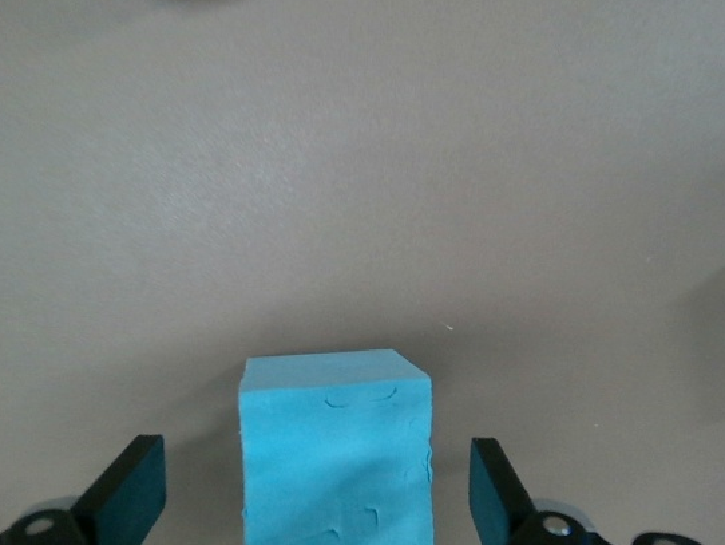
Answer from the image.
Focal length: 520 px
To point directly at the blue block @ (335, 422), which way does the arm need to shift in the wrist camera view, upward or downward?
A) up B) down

A) up

